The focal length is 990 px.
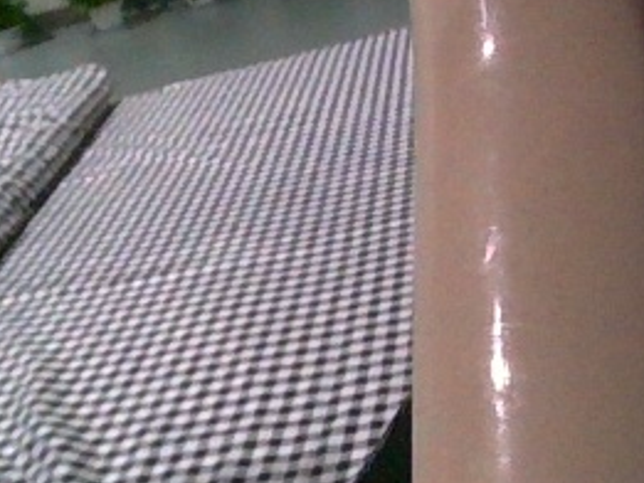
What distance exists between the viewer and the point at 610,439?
0.07m

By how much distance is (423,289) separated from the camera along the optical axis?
8.3cm

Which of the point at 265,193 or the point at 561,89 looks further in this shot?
the point at 265,193

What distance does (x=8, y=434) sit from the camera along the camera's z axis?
899 millimetres

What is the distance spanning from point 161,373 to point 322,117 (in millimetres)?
557

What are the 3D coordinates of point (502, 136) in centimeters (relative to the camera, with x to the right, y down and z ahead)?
(1.5, -0.9, 8.2)

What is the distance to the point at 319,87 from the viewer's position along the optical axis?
1.47 meters

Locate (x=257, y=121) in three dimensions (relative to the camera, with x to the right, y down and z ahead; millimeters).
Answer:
(-89, -172, 1424)

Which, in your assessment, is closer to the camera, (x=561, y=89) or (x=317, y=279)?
(x=561, y=89)

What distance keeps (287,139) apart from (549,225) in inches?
49.75

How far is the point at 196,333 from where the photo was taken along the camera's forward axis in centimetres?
95.9

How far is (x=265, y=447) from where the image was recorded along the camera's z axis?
0.77 m

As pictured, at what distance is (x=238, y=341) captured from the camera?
927mm

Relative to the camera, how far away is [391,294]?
91.3 centimetres

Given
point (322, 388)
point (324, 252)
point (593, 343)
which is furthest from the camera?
point (324, 252)

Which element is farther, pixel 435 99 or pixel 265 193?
pixel 265 193

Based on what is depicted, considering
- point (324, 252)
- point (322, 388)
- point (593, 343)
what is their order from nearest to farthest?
1. point (593, 343)
2. point (322, 388)
3. point (324, 252)

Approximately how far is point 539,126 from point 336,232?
3.188ft

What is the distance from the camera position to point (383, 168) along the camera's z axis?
1.15m

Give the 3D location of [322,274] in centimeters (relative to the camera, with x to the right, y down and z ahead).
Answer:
(0.2, 3.3, 98.6)

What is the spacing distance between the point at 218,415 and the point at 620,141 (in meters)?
0.78

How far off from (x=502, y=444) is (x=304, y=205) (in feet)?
3.48

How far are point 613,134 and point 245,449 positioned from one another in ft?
2.39
